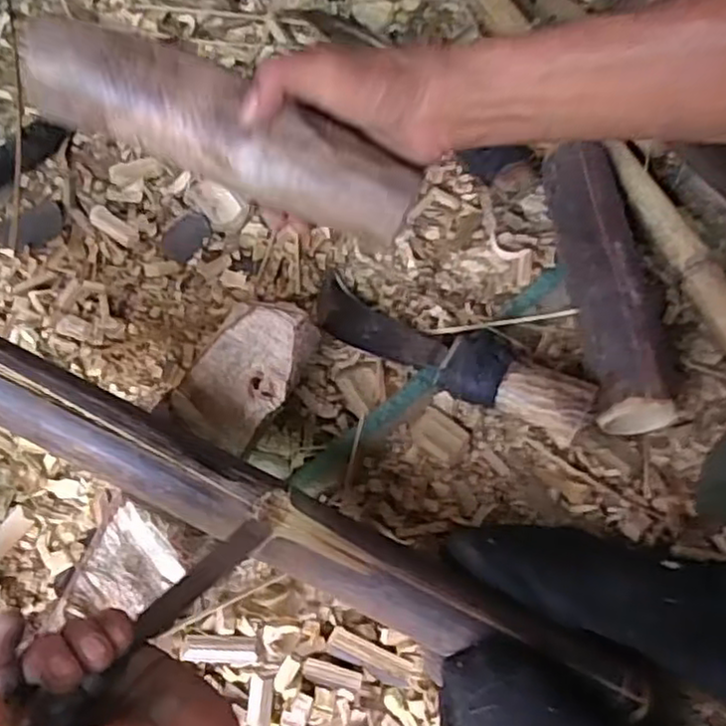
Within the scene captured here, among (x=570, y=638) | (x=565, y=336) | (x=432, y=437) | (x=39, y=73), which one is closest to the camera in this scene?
(x=39, y=73)

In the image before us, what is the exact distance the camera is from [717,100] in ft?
1.350

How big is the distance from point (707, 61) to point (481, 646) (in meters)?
0.337

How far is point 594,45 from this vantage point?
41.1 centimetres

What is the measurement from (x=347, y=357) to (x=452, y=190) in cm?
20.3

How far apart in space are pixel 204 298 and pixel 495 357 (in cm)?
24.1

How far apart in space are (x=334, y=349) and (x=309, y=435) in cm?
7.9

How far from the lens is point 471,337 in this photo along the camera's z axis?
61.7cm

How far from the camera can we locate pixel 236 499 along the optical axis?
0.434 metres

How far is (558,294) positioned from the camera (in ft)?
2.175

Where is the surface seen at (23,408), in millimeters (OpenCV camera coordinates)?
(-219, 29, 417)

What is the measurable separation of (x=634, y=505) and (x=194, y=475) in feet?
1.145

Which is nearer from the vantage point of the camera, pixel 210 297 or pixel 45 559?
pixel 45 559

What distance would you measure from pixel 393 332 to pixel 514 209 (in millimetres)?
185

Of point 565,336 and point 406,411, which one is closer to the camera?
point 406,411

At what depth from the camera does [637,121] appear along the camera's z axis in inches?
16.77

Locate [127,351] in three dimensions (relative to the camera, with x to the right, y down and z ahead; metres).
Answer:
(-0.199, -0.009, 0.568)

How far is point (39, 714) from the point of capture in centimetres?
28.4

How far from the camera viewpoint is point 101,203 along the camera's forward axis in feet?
2.027

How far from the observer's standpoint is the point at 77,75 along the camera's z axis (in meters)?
0.419

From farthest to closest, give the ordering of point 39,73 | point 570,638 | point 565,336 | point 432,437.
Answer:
point 565,336 > point 432,437 > point 570,638 > point 39,73

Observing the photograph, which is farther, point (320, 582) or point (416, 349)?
point (416, 349)

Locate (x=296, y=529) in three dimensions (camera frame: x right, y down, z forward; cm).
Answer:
(-4.4, 10.8, 43.9)
